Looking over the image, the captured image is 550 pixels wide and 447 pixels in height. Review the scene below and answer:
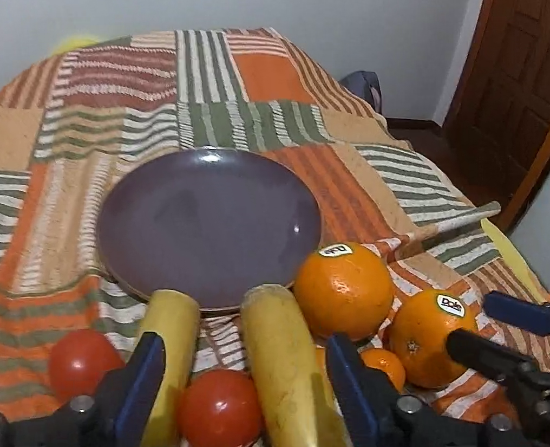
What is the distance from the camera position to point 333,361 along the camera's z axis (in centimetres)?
10.4

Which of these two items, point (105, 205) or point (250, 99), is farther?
point (250, 99)

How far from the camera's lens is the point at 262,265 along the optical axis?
10.14 inches

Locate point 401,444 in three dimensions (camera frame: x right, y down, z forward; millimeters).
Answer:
(32, 52, 63)

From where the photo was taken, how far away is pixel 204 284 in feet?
0.782

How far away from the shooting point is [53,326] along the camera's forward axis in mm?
192

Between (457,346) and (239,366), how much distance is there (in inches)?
5.01

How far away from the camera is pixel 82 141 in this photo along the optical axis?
0.362 meters

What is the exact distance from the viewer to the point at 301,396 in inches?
5.22

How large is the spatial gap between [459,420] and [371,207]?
27.4 centimetres

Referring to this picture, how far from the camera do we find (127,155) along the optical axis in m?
0.364

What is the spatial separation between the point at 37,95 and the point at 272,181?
0.379 meters

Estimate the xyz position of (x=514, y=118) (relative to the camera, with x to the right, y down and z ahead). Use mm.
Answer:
(1417, -648, 1521)

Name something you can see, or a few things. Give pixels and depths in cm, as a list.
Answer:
- tomato [220,410]: 13.9 cm
- purple plate [208,224]: 28.8 cm

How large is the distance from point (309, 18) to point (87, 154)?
133.4cm

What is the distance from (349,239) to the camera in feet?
0.947

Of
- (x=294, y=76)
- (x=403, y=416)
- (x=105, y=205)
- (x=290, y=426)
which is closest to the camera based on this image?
(x=403, y=416)

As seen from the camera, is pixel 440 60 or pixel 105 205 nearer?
pixel 105 205
